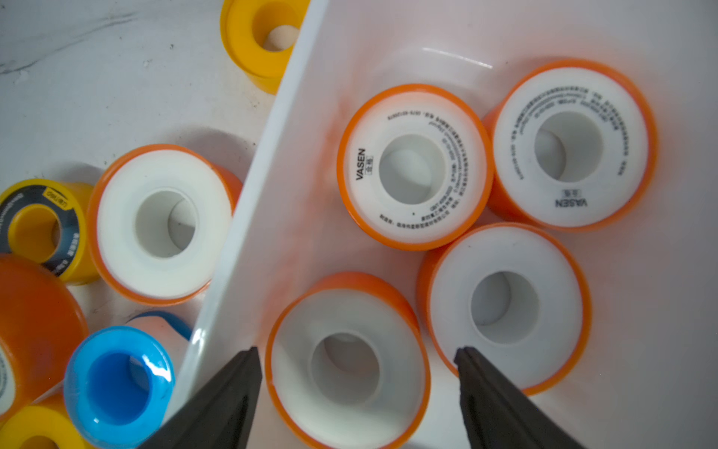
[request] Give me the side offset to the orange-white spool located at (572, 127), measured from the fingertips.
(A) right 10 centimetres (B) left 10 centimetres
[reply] A
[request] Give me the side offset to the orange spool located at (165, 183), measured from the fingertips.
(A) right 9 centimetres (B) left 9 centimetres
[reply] B
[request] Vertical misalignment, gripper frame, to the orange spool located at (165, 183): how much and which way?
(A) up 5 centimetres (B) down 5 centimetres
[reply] A
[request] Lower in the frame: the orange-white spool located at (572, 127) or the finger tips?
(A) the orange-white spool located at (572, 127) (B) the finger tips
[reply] B
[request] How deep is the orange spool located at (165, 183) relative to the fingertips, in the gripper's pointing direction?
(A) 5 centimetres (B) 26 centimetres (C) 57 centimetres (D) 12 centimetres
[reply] A
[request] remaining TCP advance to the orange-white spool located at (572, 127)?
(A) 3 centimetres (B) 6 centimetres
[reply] B
